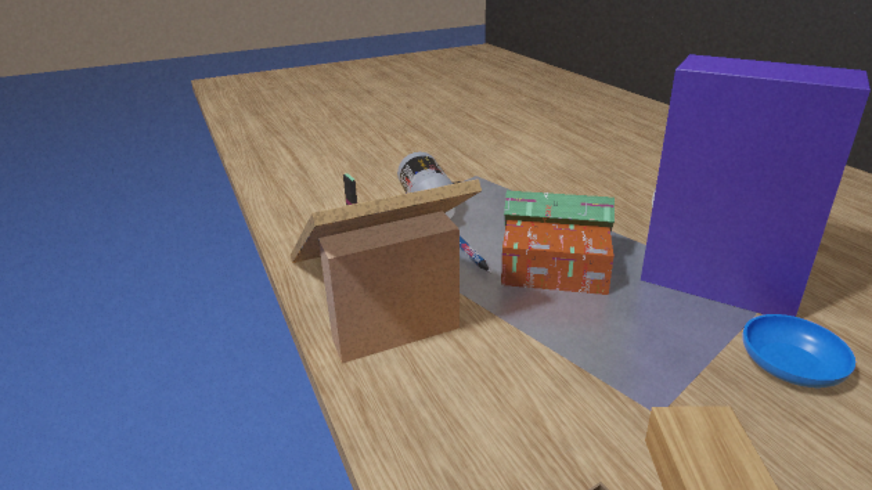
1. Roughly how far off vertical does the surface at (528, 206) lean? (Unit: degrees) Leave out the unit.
55
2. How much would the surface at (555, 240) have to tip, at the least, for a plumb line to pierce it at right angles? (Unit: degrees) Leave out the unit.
0
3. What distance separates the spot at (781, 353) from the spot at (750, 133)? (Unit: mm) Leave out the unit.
193
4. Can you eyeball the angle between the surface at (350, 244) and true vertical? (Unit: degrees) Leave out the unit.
90
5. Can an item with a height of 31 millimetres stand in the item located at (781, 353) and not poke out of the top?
no
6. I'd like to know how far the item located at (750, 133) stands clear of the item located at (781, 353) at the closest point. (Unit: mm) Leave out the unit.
22
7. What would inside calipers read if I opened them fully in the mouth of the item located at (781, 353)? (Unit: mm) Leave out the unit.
77
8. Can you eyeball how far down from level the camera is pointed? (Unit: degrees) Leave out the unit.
31
